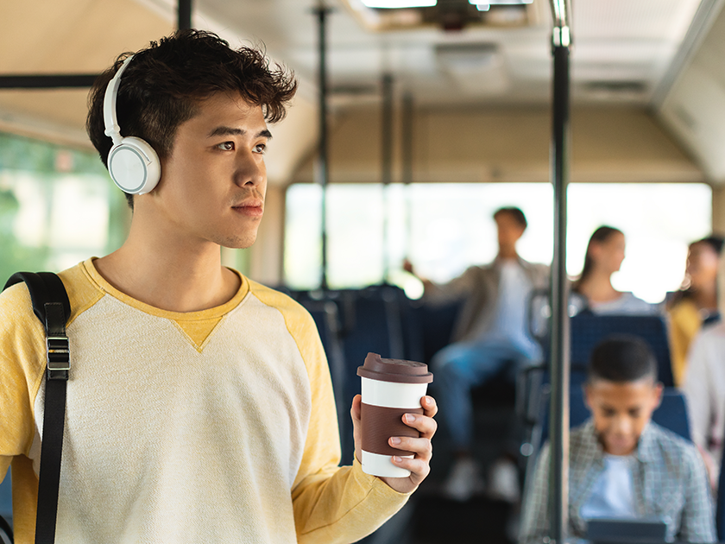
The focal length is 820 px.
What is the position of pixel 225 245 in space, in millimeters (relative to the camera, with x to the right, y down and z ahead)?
(-194, -37, 1150)

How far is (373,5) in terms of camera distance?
404cm

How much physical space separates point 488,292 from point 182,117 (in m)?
4.53

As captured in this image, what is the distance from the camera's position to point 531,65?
20.4ft

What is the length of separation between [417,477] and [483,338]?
14.4ft

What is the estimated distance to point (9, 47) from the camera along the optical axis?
299 centimetres

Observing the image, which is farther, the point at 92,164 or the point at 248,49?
the point at 92,164

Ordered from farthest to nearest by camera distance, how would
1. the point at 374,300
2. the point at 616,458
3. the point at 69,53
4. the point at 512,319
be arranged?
the point at 512,319, the point at 374,300, the point at 69,53, the point at 616,458

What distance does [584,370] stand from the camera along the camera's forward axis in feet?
9.98

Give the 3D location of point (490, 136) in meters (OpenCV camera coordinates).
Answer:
(1.26, -1.33, 8.12)

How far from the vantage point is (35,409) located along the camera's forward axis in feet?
3.39

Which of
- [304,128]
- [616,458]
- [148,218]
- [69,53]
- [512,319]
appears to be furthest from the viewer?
[304,128]

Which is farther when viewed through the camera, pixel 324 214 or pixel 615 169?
pixel 615 169

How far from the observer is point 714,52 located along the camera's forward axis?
4920 mm

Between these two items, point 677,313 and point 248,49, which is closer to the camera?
point 248,49

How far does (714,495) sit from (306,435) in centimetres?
236

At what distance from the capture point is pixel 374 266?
8541 millimetres

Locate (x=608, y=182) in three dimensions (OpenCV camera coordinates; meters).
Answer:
(2.37, -0.86, 7.98)

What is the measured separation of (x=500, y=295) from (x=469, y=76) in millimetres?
2105

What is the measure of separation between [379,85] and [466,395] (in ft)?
9.69

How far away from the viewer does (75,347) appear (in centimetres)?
106

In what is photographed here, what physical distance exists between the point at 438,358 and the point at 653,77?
2.86 metres

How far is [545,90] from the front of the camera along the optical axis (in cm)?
719
